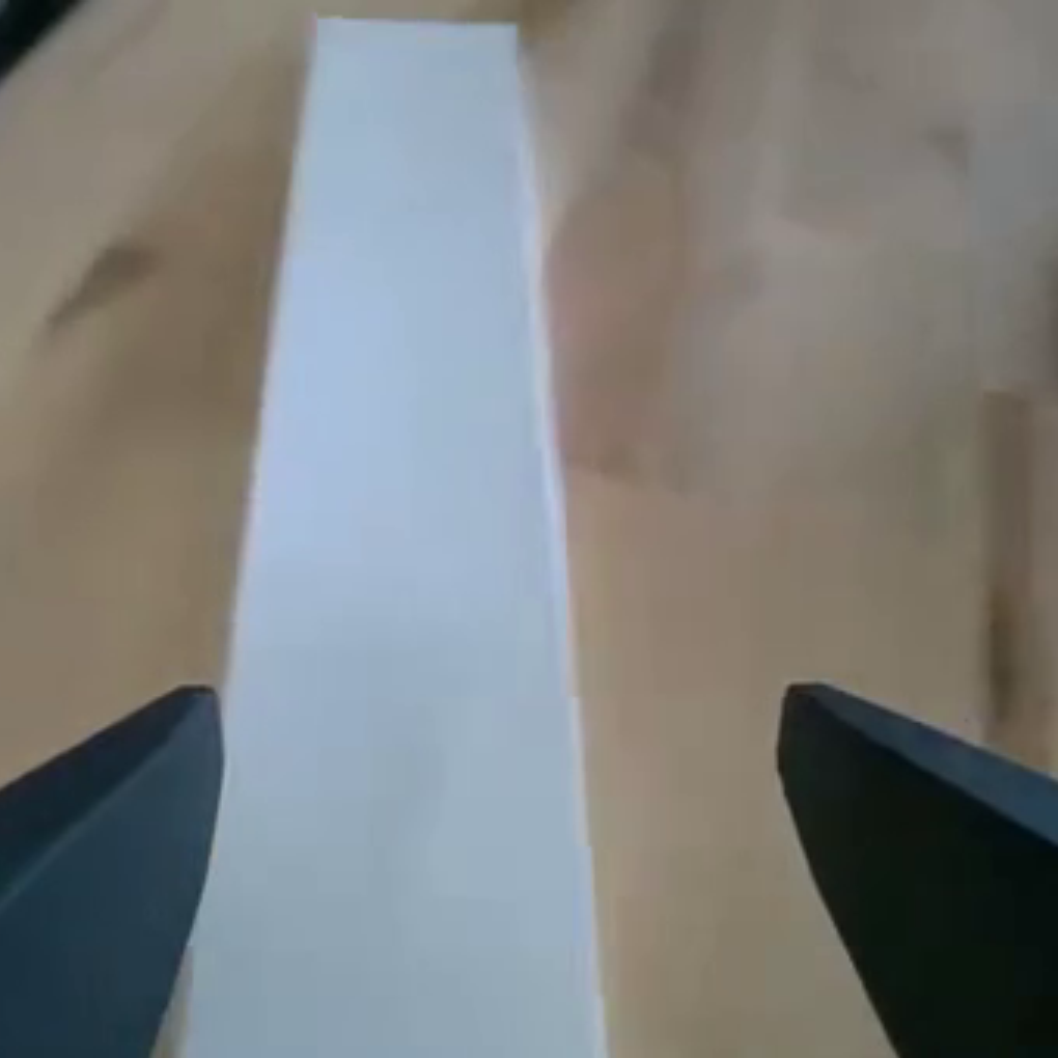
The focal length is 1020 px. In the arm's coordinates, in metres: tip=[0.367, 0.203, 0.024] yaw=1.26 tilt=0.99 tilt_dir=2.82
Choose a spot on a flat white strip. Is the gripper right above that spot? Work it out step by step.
Flat white strip: at (415, 561)
Going straight down, the gripper lands at: (494, 840)
Offset right in the image ≈ -0.011 m
Offset up in the image ≈ 0.044 m
Image right, in the arm's axes = (cos(yaw), sin(yaw)) = (cos(1.26), sin(1.26)) = (0.306, 0.952)
Image up, in the arm's axes = (-sin(yaw), cos(yaw)) = (-0.952, 0.306)
Move = offset right · image right + offset up · image up = -0.011 · (0.306, 0.952) + 0.044 · (-0.952, 0.306) = (-0.045, 0.003) m
Target = tip + move = (0.367, 0.203) + (-0.045, 0.003) = (0.322, 0.206) m
Length of the move = √((-0.045)² + 0.003²) = 0.045 m
Lined up (within 0.02 m)? 0.045 ≥ 0.02, so no
